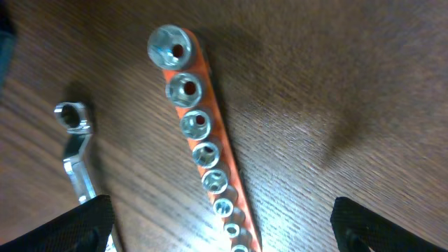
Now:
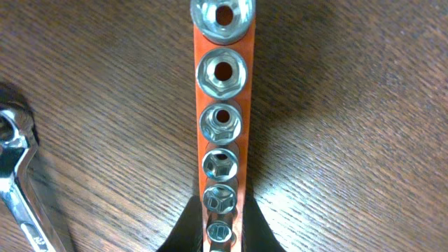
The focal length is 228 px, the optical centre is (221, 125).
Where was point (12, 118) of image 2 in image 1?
[79, 110]
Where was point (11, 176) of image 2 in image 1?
[76, 157]
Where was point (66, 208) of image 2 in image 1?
[113, 188]
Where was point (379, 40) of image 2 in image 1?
[371, 47]
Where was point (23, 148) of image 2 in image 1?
[85, 134]
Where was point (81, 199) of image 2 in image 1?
[126, 180]
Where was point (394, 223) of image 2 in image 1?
[392, 201]
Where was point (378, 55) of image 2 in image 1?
[371, 58]
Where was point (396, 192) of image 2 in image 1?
[392, 173]
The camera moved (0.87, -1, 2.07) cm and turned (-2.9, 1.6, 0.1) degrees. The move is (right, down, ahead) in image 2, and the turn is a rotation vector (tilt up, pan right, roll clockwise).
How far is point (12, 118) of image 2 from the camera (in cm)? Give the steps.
Match in image 1: (79, 110)
Lens distortion: small
Without the rotation = (79, 110) rotated by (2.9, -1.6, -0.1) degrees = (69, 98)
Disparity in x = 69 − 12 = 57 px
Pixels from centre = 69 − 221 = -152 px
Depth = (focal length × move right − pixels from centre × move ahead) ÷ disparity = (228 × 0.87 − (-152) × 2.07) ÷ 57 = (198.36 − (-314.64)) ÷ 57 = 513 ÷ 57 = 9.0 cm
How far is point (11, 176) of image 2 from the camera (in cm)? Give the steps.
Match in image 1: (76, 157)
Lens distortion: small
Without the rotation = (76, 157) rotated by (2.9, -1.6, -0.1) degrees = (68, 146)
Disparity in x = 68 − 11 = 57 px
Pixels from centre = 68 − 221 = -153 px
Depth = (focal length × move right − pixels from centre × move ahead) ÷ disparity = (228 × 0.87 − (-153) × 2.07) ÷ 57 = (198.36 − (-316.71)) ÷ 57 = 515.07 ÷ 57 = 9.0 cm
